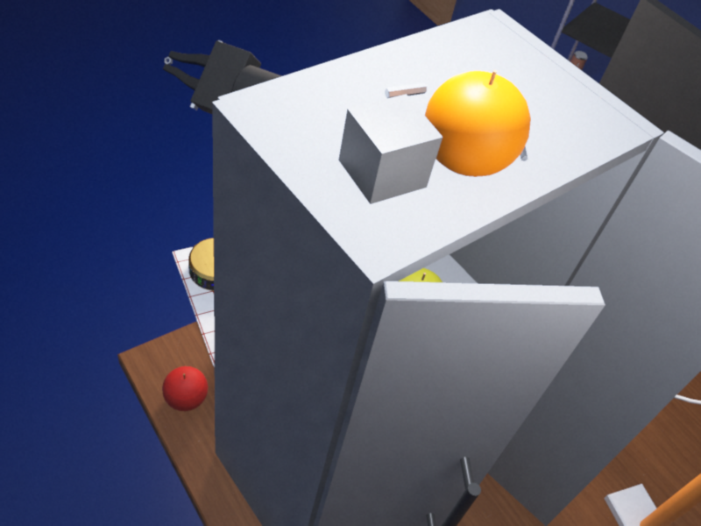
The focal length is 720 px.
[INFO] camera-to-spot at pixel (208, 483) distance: 36 inches
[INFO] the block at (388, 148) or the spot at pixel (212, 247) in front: the block at (388, 148)
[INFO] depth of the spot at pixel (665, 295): 25 inches
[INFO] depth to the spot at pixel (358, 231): 18 inches
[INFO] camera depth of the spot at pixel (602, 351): 28 inches
